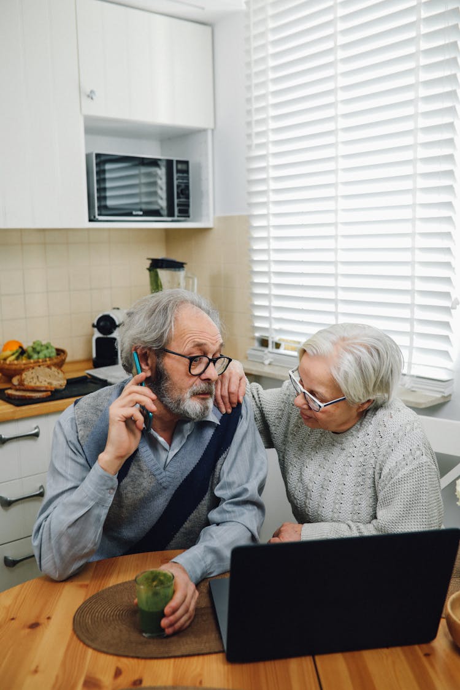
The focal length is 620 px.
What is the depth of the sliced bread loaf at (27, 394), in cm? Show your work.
Edge pixels: (4, 392), (51, 394)
Physical size ~ 18.4 cm
Apparent size = sqrt((51 - 4)**2 + (394 - 392)**2) = 47 px
Distance from the camera = focal length * physical size / apparent size = 620 * 18.4 / 47 = 242.7 cm
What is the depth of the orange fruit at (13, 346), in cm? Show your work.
Edge pixels: (1, 348), (23, 346)
Physical size ~ 9.6 cm
Apparent size = sqrt((23 - 1)**2 + (348 - 346)**2) = 22 px
Distance from the camera = focal length * physical size / apparent size = 620 * 9.6 / 22 = 270.5 cm
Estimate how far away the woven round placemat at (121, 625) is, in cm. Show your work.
Edge pixels: (72, 619), (215, 619)
Physical size ~ 25.1 cm
Apparent size = 215 - 72 = 143 px
Distance from the camera = focal length * physical size / apparent size = 620 * 25.1 / 143 = 108.8 cm
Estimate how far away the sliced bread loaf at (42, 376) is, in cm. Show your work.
Edge pixels: (12, 378), (66, 379)
Physical size ~ 21.7 cm
Apparent size = sqrt((66 - 12)**2 + (379 - 378)**2) = 54 px
Distance from the camera = focal length * physical size / apparent size = 620 * 21.7 / 54 = 249.1 cm
